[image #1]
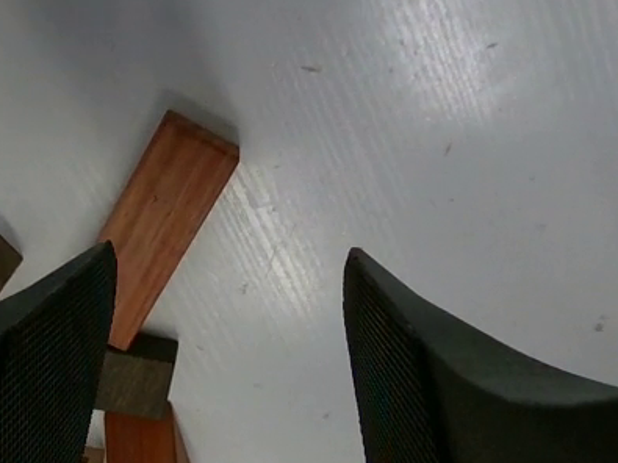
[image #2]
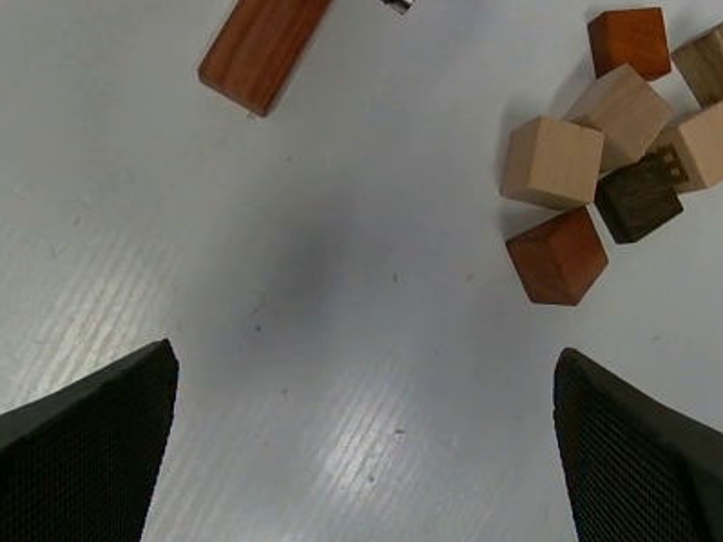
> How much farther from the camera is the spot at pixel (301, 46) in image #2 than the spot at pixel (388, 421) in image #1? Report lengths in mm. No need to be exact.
172mm
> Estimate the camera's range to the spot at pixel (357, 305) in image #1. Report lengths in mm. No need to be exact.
about 135mm
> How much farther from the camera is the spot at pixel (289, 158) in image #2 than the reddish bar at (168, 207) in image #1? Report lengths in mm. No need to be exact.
81mm
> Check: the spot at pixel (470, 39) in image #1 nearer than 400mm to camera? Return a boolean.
true
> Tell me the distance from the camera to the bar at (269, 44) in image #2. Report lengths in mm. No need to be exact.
about 273mm
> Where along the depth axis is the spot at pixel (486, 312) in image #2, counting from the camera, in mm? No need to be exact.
about 302mm
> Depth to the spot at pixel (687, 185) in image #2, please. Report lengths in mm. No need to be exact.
about 302mm
